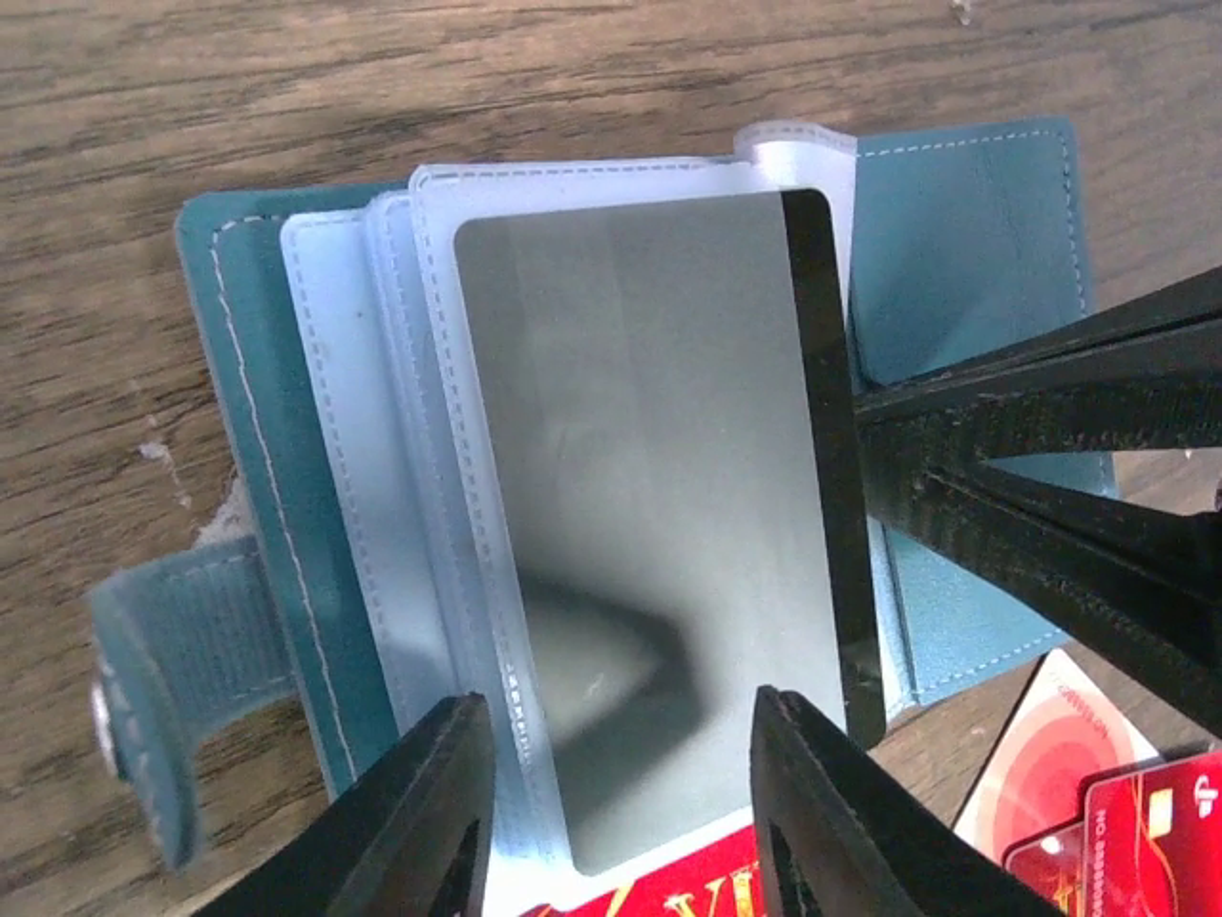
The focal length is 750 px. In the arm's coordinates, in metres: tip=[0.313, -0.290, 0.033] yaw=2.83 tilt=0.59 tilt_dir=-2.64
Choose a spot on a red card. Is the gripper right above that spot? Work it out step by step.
Red card: at (1152, 820)
Spot straight below the gripper: (615, 731)
Gap right in the picture ≈ 0.149 m
Gap up in the picture ≈ -0.054 m
Picture right, in the arm's axes = (cos(yaw), sin(yaw)) = (cos(2.83), sin(2.83)) = (-0.952, 0.307)
Picture up, in the arm's axes = (-sin(yaw), cos(yaw)) = (-0.307, -0.952)
Move = gap right × picture right + gap up × picture up = 0.149 × (-0.952, 0.307) + (-0.054) × (-0.307, -0.952) = (-0.125, 0.097) m
New position = tip + move = (0.313, -0.290) + (-0.125, 0.097) = (0.188, -0.193) m
Length of the move = √((-0.125)² + 0.097²) = 0.158 m
Lined up (within 0.02 m)? 0.158 ≥ 0.02, so no
